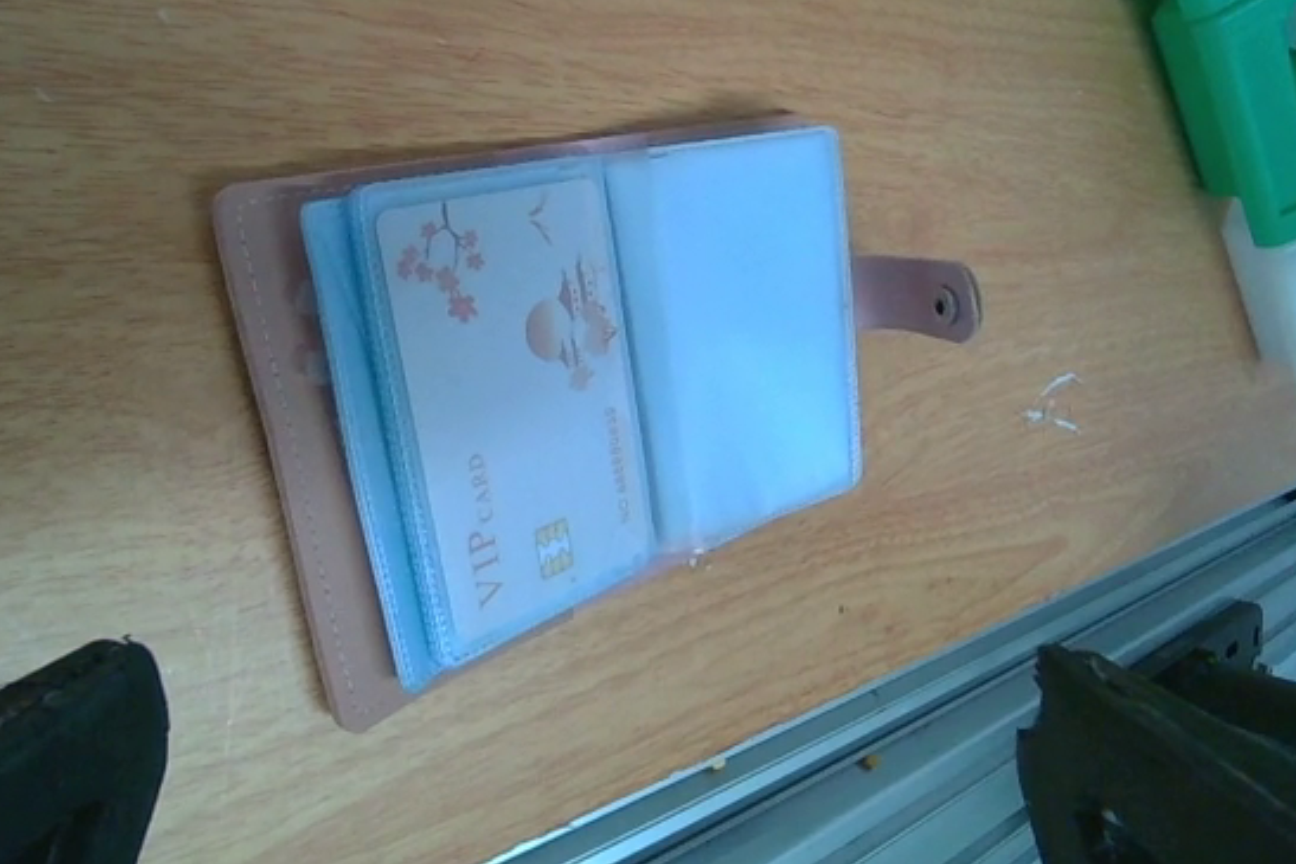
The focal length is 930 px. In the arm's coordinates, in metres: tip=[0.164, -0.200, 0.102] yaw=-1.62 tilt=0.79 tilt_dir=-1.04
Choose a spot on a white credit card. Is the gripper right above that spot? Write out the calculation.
White credit card: pixel (501, 275)
Where the gripper would land: (259, 530)
Offset right in the image ≈ 0.043 m
Offset up in the image ≈ 0.048 m
Image right, in the arm's axes = (cos(yaw), sin(yaw)) = (cos(-1.62), sin(-1.62)) = (-0.049, -0.999)
Image up, in the arm's axes = (-sin(yaw), cos(yaw)) = (0.999, -0.049)
Move = offset right × image right + offset up × image up = 0.043 × (-0.049, -0.999) + 0.048 × (0.999, -0.049) = (0.046, -0.045) m
New position = tip + move = (0.164, -0.200) + (0.046, -0.045) = (0.210, -0.245) m
Distance to move = √(0.046² + (-0.045)²) = 0.064 m
Lined up (within 0.02 m)? 0.064 ≥ 0.02, so no
